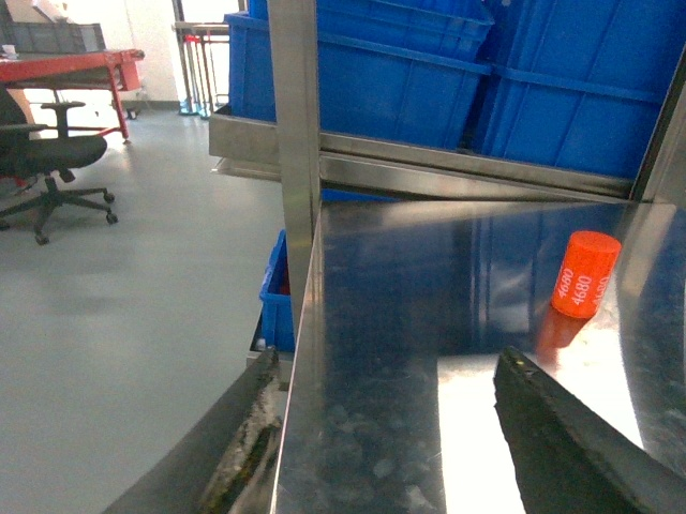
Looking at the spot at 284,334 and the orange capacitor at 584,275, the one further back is the spot at 284,334.
